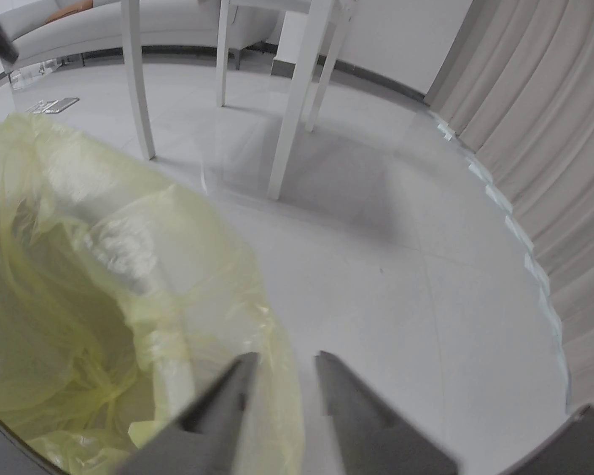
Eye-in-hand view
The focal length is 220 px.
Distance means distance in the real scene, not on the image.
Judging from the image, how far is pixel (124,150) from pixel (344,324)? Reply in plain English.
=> I get 66.0 centimeters.
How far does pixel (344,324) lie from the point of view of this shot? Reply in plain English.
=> 33.5 centimeters, roughly.
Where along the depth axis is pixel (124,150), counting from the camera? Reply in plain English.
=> Around 45.3 centimeters.
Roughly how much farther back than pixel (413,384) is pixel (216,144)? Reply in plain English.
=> Around 24.3 centimeters deeper.
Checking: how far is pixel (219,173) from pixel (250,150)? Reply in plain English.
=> Estimated: 12.9 centimeters.
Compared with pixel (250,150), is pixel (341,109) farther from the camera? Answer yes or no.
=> Yes.
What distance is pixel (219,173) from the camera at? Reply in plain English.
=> Estimated at 47.3 centimeters.
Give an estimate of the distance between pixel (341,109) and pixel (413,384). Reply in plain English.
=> 104.2 centimeters or so.
